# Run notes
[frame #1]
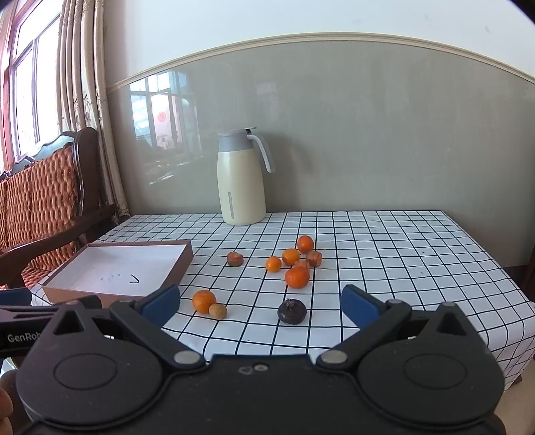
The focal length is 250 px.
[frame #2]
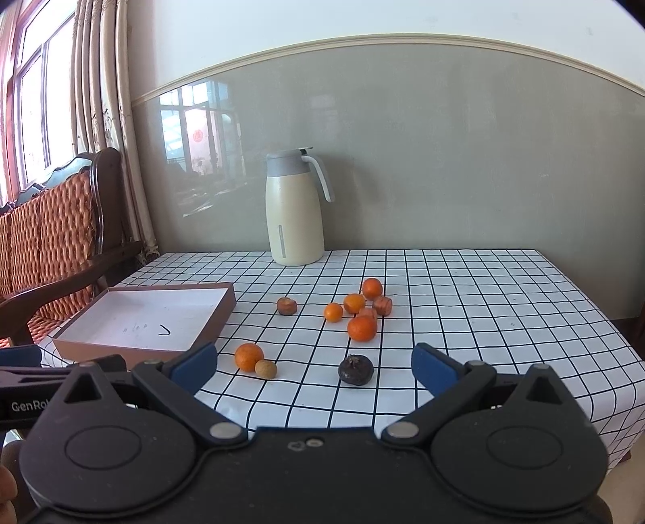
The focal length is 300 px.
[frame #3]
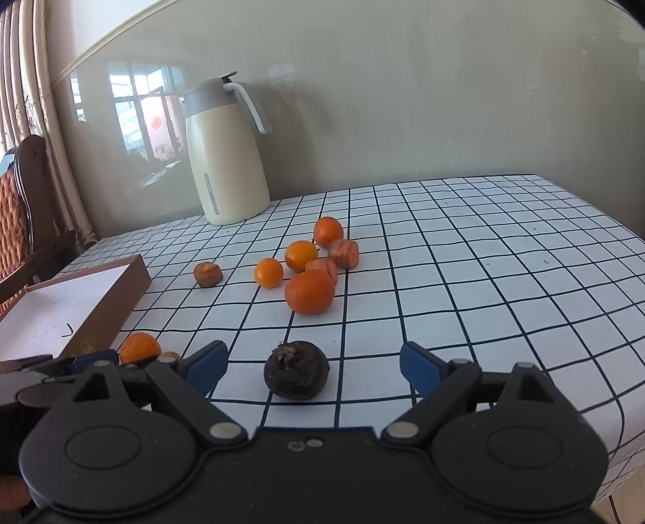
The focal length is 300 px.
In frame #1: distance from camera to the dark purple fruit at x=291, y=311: 34.7 centimetres.
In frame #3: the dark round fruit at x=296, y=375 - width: 4.1 centimetres.
